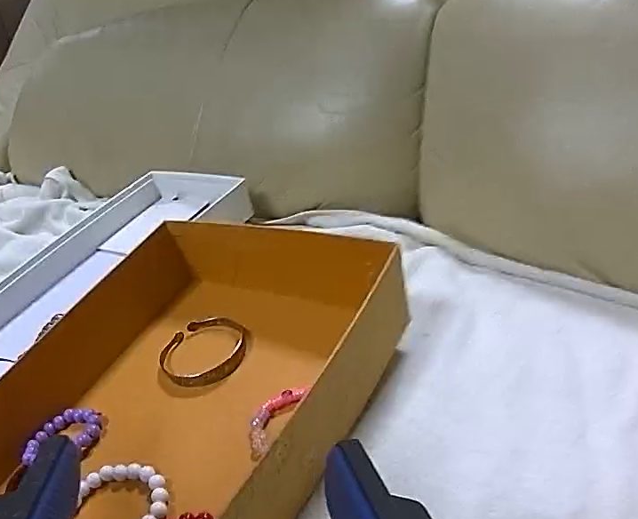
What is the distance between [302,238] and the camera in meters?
0.36

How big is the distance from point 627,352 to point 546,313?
0.225ft

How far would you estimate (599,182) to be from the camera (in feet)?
1.23

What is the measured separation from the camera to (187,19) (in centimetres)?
66.5

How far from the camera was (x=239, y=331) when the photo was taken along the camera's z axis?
0.38m

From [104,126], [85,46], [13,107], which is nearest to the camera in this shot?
[104,126]

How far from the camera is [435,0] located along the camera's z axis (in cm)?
53.6

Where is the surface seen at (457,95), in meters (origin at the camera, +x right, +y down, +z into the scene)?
(0.129, -0.146, 0.468)

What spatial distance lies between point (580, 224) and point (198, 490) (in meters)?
0.33

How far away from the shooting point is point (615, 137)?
0.37 metres

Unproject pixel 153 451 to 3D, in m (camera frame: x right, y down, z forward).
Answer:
(-0.097, 0.116, 0.304)

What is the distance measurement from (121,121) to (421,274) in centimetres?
44.7

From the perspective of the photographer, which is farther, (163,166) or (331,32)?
(163,166)

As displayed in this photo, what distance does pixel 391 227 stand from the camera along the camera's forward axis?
1.595 feet

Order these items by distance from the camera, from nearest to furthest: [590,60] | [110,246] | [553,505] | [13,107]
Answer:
[553,505], [590,60], [110,246], [13,107]

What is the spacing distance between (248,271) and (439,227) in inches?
7.12

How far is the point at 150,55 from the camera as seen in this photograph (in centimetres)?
66.3

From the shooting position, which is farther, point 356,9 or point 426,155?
point 356,9

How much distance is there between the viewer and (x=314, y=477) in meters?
0.26

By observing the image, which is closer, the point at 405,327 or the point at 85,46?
the point at 405,327

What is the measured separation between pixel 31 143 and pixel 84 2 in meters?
0.31

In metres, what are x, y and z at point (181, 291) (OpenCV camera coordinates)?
(-0.112, 0.026, 0.437)

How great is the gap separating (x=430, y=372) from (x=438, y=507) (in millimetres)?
99
